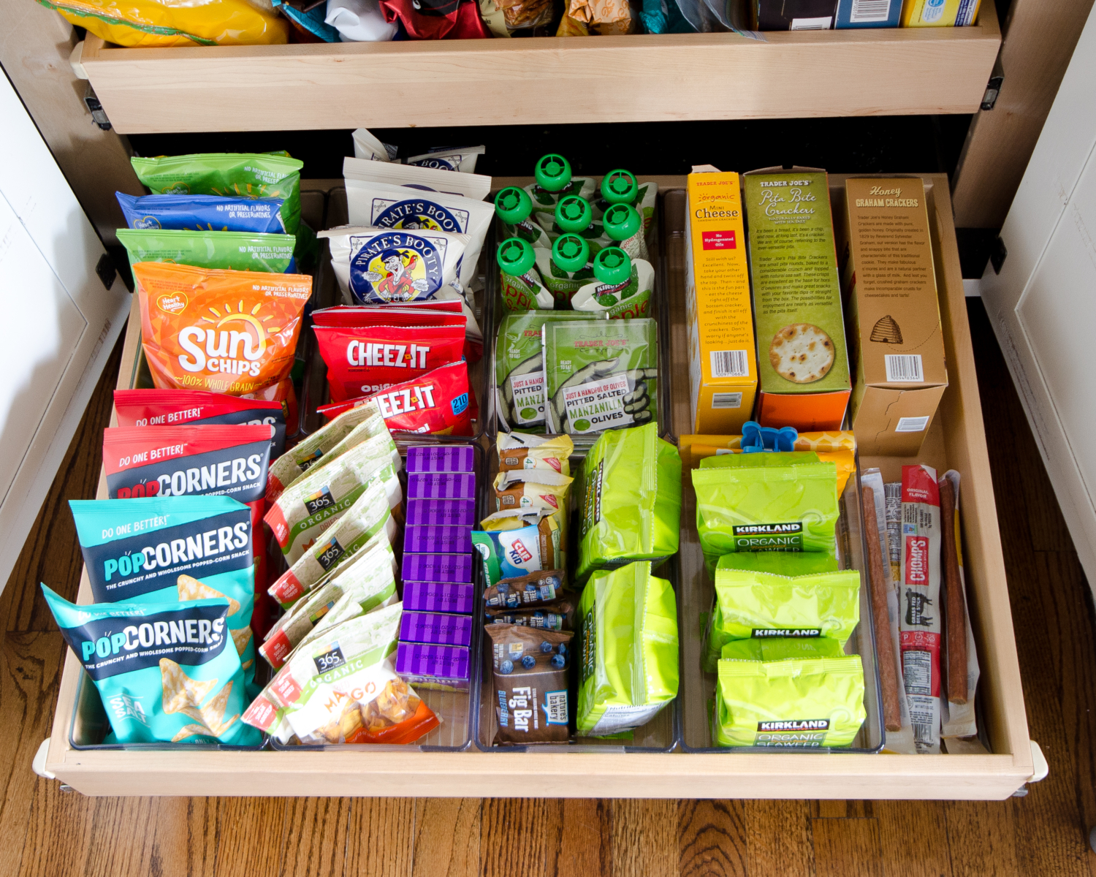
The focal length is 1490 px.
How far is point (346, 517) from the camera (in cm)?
109.7
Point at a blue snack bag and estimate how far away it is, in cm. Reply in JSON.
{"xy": [160, 668], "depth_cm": 106.1}
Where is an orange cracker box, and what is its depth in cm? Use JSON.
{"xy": [718, 306], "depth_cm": 113.5}
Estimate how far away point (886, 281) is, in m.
1.14
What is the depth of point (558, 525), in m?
1.13
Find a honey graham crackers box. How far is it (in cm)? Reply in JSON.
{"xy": [890, 313], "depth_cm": 113.1}
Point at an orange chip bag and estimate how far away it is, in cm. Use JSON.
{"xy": [218, 326], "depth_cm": 116.9}
